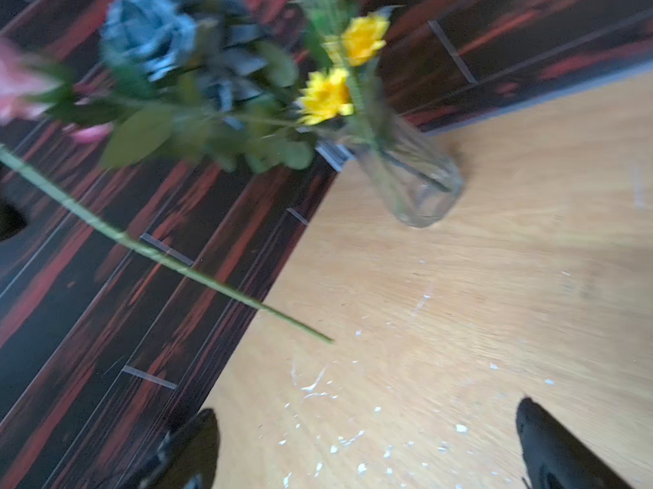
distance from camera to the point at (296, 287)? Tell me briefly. 65.1 cm.
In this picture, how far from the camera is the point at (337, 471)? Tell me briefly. Roughly 35.1 cm.
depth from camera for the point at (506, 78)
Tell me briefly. Depth: 43.3 cm.
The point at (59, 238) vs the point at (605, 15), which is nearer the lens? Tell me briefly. Looks like the point at (605, 15).
